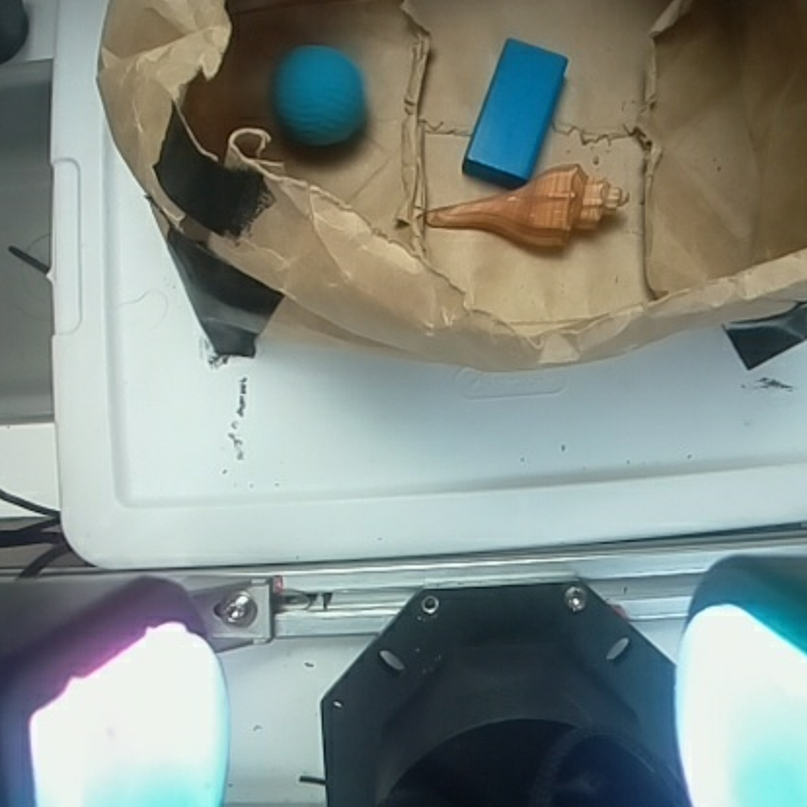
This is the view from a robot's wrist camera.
1. Should a centred tool travel away from or towards the left side of the frame to grab the blue block at [525, 88]?
away from
2. Should someone behind the camera, looking the same way, grab the blue block at [525, 88] with their right or left hand to avoid reaching across their body?
right
